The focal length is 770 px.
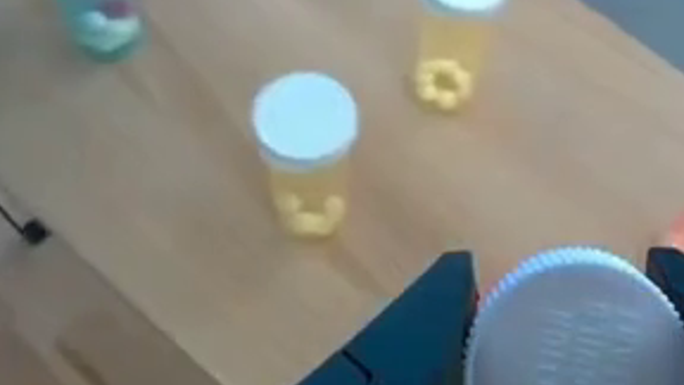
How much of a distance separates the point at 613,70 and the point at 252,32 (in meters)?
0.137

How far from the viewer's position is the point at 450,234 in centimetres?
25.7

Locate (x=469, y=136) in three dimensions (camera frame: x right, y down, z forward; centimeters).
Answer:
(4.6, -2.0, 27.3)

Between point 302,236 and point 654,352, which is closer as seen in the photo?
point 654,352

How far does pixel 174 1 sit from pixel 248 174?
77 millimetres

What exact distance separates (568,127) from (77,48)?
0.175 metres

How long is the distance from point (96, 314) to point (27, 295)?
0.033 m

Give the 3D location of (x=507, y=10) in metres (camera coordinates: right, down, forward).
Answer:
(0.066, -0.072, 0.297)

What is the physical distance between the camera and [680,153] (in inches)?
10.63

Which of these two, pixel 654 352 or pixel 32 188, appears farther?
pixel 32 188

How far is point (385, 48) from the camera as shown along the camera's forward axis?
0.947ft

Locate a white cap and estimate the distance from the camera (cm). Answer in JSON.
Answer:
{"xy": [578, 376], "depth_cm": 8.2}

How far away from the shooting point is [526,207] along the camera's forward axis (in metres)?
0.261

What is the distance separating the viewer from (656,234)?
25.6cm

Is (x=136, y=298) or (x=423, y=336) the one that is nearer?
(x=423, y=336)

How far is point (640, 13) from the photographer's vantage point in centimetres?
157.9

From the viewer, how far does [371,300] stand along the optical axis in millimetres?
247

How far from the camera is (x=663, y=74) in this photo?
284 mm
